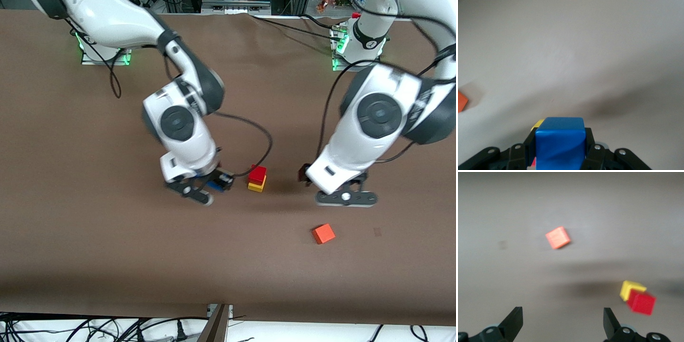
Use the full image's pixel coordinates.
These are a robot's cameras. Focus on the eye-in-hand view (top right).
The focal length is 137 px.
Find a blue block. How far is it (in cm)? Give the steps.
Location: (560, 143)
Edges: (535, 143), (585, 143)
Size in the image = 585 − 535 = 50 px
True size ≈ 4.8 cm
Depth = focal length × true size / size in the image = 137 × 4.8 / 50 = 13.2 cm
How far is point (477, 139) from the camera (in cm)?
39.6
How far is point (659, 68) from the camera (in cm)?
29.0
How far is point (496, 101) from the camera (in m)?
0.366
